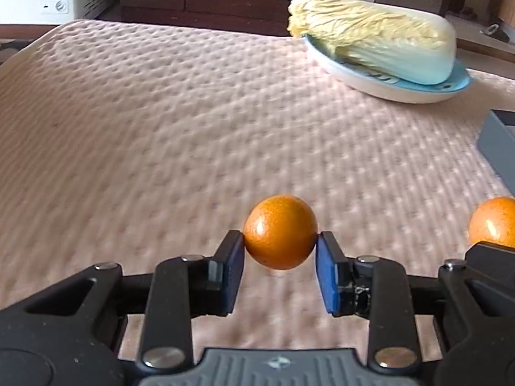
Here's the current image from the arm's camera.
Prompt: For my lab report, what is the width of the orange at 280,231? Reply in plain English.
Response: Somewhere near 1.1 inches.

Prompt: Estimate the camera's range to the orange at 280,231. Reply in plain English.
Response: Estimated at 5.8 inches.

